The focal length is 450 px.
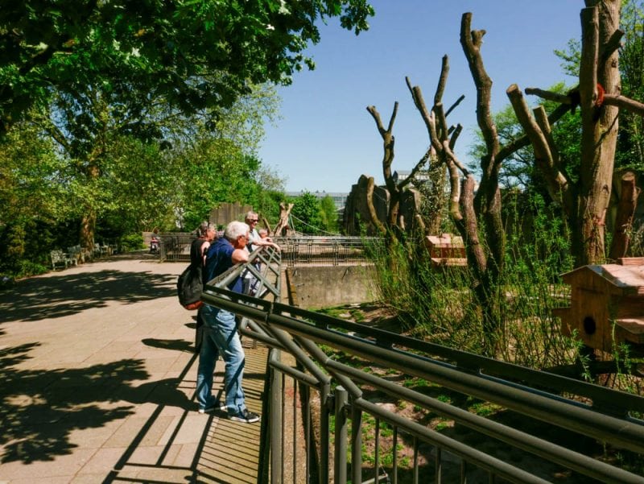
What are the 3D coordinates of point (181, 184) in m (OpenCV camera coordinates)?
(-6.00, -2.44, 19.03)

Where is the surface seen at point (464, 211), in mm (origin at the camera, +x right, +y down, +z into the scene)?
(1907, -408, 5949)

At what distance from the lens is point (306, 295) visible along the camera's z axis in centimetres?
1540

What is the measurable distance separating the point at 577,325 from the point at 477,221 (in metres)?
3.15

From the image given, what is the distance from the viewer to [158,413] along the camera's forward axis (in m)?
4.53

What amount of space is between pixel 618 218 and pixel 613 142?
0.71 m

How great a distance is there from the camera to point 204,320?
177 inches

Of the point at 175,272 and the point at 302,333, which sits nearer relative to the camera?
the point at 302,333

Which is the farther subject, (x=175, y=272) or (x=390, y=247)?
(x=175, y=272)

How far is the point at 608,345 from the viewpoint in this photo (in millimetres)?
2877

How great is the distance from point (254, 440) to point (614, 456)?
2.92 metres

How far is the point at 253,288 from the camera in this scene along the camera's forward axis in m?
7.10

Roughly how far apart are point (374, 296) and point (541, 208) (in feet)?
22.5

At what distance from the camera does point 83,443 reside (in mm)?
3939

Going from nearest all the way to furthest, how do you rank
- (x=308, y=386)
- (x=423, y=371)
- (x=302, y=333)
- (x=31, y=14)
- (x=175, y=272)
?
(x=423, y=371), (x=302, y=333), (x=308, y=386), (x=31, y=14), (x=175, y=272)

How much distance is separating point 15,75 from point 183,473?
5074 mm

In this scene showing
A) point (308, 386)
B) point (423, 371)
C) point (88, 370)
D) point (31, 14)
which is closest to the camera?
point (423, 371)

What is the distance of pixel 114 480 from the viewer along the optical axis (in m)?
3.31

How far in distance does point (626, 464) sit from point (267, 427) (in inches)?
106

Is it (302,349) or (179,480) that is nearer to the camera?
(302,349)

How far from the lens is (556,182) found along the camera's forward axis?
4145 millimetres

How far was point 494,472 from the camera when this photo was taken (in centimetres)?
115

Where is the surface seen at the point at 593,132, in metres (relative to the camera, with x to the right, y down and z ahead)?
(2.28, -0.92, 3.74)
